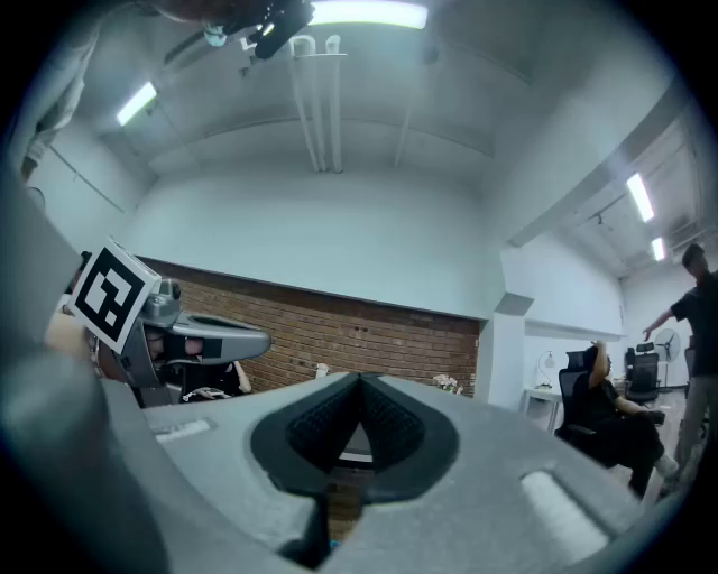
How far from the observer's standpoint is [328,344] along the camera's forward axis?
4.319 feet

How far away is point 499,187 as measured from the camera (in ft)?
4.464

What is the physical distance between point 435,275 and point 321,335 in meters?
1.098

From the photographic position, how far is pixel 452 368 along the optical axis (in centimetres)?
129.8

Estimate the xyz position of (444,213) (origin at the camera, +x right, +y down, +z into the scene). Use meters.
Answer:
(0.904, -0.797, 1.623)

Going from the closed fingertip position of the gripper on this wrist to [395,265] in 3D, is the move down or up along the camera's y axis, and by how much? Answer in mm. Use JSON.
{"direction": "up", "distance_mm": 245}

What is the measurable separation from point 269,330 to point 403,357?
1141 mm

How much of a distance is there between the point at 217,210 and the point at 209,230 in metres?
0.286

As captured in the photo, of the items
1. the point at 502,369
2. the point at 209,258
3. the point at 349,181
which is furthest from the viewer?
the point at 349,181

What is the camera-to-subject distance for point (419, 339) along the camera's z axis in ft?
4.479

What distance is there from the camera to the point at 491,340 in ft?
3.982

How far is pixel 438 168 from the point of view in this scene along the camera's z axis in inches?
69.59

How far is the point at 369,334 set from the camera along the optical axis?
4.459 ft

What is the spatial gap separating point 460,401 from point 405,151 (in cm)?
236.0

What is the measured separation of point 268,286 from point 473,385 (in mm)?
2082

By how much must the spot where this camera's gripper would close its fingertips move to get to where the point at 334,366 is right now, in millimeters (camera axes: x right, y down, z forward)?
(-194, 568, 1161)

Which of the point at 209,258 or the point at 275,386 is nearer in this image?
the point at 275,386

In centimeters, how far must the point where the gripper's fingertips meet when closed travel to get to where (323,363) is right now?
131.8

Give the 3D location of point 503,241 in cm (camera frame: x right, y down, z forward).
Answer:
(136.6, -44.3, 131.2)

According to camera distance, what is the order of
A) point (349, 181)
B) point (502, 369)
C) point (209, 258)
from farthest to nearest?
point (349, 181) > point (209, 258) > point (502, 369)

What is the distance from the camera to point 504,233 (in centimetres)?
133.0

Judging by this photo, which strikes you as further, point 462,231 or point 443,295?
point 462,231

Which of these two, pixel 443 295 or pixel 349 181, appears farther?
pixel 349 181

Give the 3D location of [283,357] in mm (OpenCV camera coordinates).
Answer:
(-630, 567, 1263)

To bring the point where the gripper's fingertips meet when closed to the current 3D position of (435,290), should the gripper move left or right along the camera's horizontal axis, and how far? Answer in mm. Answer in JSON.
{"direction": "right", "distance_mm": 643}

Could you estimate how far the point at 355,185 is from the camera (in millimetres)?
1662

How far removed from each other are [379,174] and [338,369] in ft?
6.747
